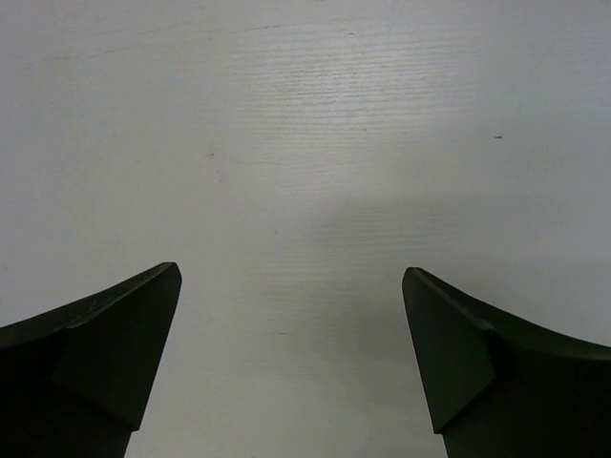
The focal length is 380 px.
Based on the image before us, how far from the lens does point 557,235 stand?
23.8cm

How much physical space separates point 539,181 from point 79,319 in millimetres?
257

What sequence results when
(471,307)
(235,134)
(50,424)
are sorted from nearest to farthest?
(50,424) → (471,307) → (235,134)

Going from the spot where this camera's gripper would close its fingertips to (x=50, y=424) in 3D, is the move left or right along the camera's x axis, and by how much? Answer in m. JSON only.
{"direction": "left", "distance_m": 0.047}

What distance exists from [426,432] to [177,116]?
30.7 centimetres

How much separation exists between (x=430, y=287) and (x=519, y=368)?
5.0cm

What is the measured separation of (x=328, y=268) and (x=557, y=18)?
0.697 feet

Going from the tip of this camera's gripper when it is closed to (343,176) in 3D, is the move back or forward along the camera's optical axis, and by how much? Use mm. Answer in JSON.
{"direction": "forward", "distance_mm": 116}

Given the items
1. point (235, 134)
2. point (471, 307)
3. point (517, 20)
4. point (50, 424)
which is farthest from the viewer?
point (235, 134)

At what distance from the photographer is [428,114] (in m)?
0.25

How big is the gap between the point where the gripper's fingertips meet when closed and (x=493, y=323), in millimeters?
80

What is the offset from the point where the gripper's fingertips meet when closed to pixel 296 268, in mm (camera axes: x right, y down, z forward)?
(-1, 9, 134)

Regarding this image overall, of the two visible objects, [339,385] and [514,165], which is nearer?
[514,165]

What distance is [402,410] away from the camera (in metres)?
0.28

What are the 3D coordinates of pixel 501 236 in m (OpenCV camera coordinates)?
(0.130, 0.001, 0.246)

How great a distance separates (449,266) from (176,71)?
0.25 meters

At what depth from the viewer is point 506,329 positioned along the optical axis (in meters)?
0.09

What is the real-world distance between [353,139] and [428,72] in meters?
0.06

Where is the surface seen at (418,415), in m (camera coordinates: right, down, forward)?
(0.084, 0.135, 0.277)

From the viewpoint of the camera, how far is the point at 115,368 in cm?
10.3

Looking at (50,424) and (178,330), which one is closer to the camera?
(50,424)

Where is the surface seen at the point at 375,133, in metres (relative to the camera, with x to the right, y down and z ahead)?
(0.048, -0.070, 0.256)

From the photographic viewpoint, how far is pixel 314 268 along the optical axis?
0.918 ft

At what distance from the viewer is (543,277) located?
0.800 feet

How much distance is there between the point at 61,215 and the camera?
329mm

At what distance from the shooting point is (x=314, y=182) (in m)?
0.27
